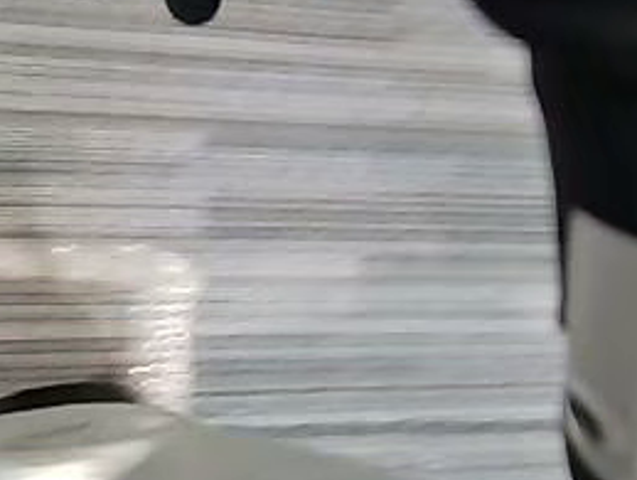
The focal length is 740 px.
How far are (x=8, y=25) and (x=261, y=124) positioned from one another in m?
0.219

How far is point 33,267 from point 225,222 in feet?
0.496

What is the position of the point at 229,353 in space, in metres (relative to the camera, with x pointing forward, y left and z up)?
(0.595, 0.071, -0.086)

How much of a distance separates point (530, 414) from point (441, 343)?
98 millimetres

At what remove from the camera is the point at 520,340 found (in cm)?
66.8

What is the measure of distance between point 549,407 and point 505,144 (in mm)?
229

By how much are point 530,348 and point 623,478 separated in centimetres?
60.5

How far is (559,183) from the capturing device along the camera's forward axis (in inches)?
2.99

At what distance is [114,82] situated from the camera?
58.0 cm

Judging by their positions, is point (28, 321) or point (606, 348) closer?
point (606, 348)

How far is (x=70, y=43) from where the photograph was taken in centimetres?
57.2

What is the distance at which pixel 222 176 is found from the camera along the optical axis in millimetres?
602

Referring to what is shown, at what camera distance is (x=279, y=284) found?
0.610 metres

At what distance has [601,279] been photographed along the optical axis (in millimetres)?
76

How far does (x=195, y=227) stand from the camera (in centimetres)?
59.3

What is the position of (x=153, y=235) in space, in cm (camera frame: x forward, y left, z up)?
(58.4, 13.1, 0.5)

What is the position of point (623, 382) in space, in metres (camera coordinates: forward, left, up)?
(0.077, -0.030, -0.013)

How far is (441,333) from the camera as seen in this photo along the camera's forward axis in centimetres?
64.8

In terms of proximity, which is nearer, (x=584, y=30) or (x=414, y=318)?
(x=584, y=30)

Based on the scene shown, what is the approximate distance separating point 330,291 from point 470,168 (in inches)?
6.70
